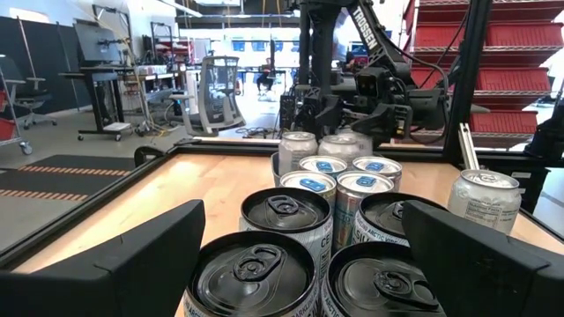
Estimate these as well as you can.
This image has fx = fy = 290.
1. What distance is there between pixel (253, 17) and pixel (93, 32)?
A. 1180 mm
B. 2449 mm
B
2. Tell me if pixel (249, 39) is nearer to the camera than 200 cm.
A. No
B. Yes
A
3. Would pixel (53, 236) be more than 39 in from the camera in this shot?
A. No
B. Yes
A
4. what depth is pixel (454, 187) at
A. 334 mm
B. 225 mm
A
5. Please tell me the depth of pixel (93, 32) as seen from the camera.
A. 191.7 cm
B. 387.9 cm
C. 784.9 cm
B
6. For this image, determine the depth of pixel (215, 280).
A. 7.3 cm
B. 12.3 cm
B
